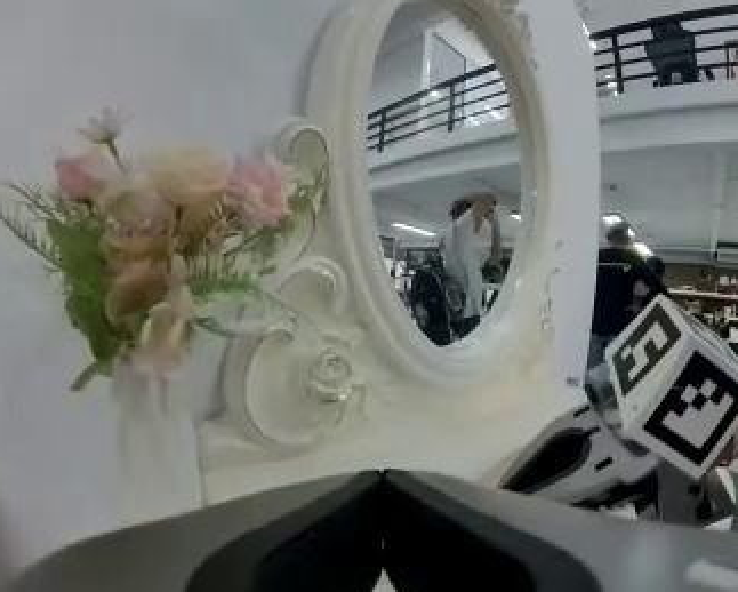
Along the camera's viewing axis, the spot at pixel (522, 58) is 55.2 centimetres out.
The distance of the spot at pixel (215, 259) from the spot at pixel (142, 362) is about 7.4 centimetres.
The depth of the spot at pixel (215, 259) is 20.0 centimetres.
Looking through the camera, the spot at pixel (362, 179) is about 33.6 centimetres away.
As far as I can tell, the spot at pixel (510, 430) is 45.1 centimetres from the camera.
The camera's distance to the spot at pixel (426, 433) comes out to 43.6 centimetres.
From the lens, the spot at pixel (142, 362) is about 15.5 centimetres away.
